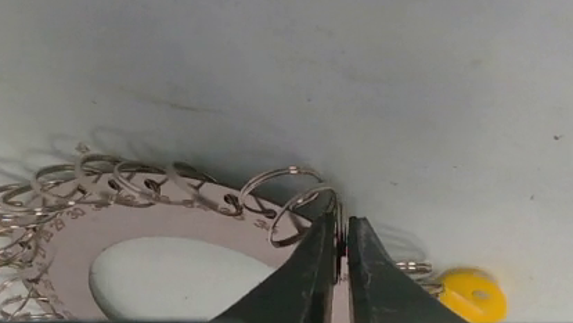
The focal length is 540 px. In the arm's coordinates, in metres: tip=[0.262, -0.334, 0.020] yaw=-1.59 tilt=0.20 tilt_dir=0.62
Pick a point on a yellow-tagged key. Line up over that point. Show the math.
Yellow-tagged key: pixel (471, 293)
Going straight down, the gripper lands at: (341, 213)
Offset right in the picture ≈ 0.041 m
Offset up in the picture ≈ -0.027 m
Picture right, in the arm's axes = (cos(yaw), sin(yaw)) = (cos(-1.59), sin(-1.59)) = (-0.019, -1.000)
Picture up, in the arm's axes = (-sin(yaw), cos(yaw)) = (1.000, -0.019)
Move = offset right × picture right + offset up × picture up = 0.041 × (-0.019, -1.000) + (-0.027) × (1.000, -0.019) = (-0.028, -0.040) m
Goal = tip + move = (0.262, -0.334) + (-0.028, -0.040) = (0.234, -0.374) m
Distance to move = √((-0.028)² + (-0.040)²) = 0.049 m
Already lined up (within 0.02 m)? 0.049 ≥ 0.02, so no
